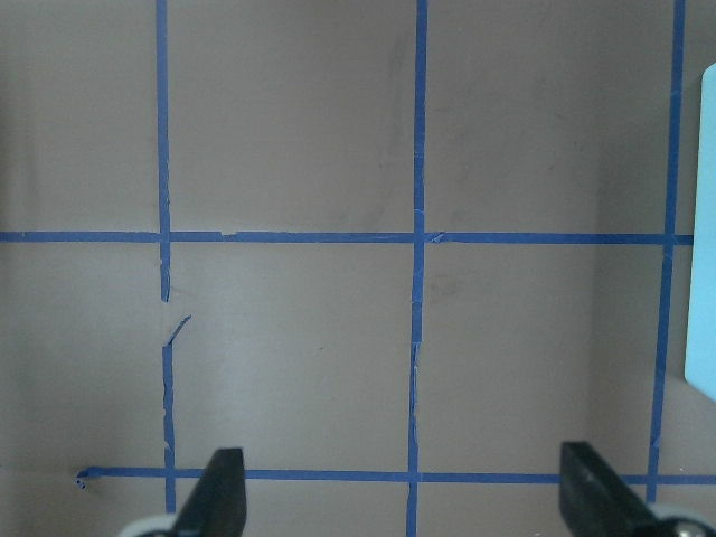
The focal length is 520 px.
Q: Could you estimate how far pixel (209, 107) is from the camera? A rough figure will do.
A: 19 in
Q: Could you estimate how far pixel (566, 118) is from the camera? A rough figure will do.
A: 19 in
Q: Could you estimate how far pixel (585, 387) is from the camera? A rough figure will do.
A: 20 in
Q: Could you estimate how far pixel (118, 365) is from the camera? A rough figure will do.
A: 21 in
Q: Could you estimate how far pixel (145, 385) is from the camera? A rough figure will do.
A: 21 in
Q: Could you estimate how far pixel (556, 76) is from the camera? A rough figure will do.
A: 19 in
